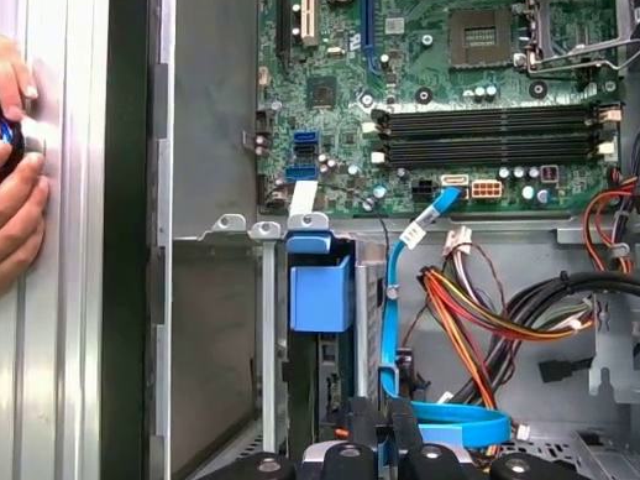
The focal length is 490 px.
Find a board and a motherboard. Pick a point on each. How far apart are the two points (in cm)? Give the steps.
Board: at (332, 83), depth ~ 34.3 cm
Motherboard: at (436, 56), depth ~ 33.3 cm
Gap across the image ~ 7.3 cm
Depth gap = 34.3 - 33.3 = 1.0 cm
Total distance = sqrt(gap across the image**2 + depth gap**2) = sqrt(7.3**2 + 1.0**2) = 7.4 cm
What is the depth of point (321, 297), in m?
0.196
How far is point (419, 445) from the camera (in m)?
0.116
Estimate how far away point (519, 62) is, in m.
0.320
